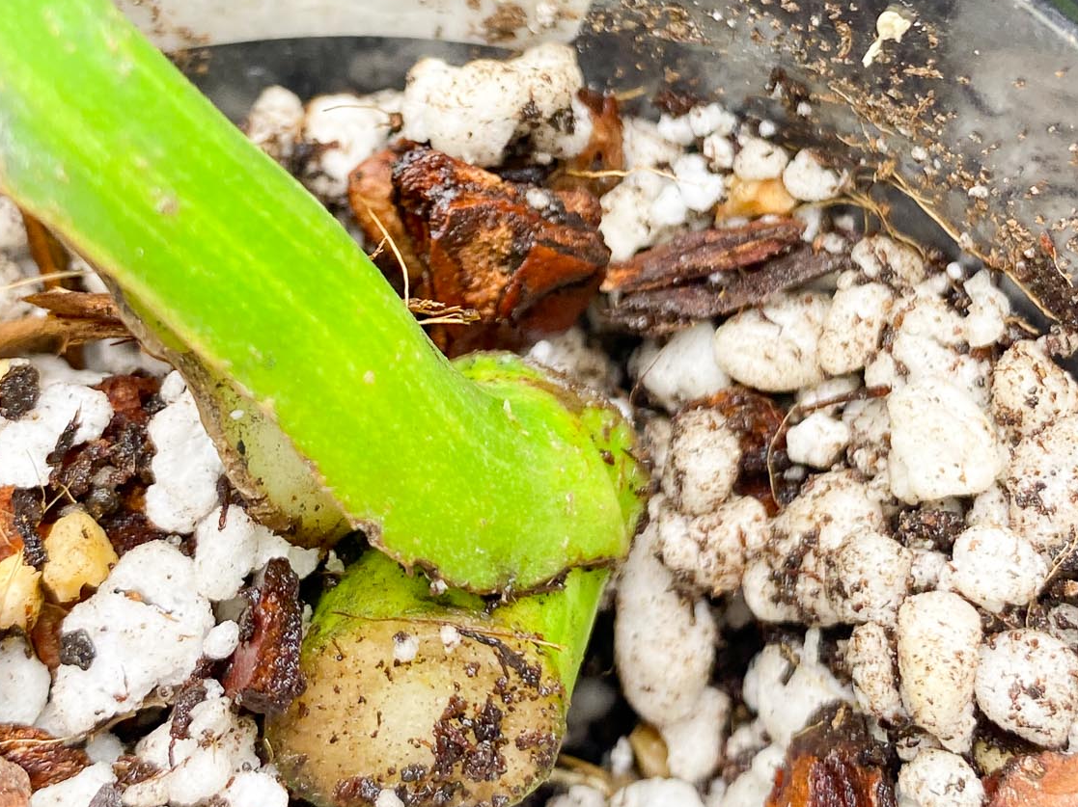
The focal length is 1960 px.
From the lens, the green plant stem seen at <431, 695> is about 11.3 cm away.
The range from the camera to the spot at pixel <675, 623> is 12.7 cm.
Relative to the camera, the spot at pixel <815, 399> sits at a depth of 13.1 cm.
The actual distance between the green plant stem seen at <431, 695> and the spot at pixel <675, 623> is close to 2.0 cm.
